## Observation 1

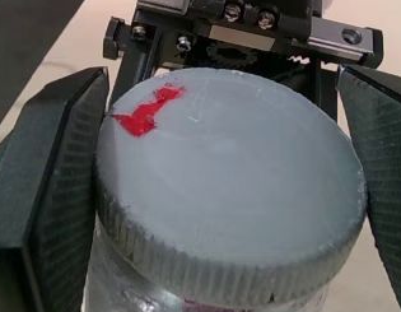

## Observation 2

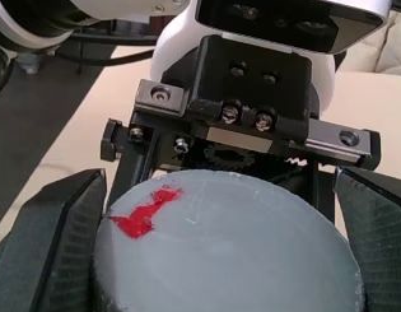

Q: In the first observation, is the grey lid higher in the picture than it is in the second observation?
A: yes
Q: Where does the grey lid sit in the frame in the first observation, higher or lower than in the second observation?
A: higher
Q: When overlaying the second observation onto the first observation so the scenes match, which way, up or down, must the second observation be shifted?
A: up
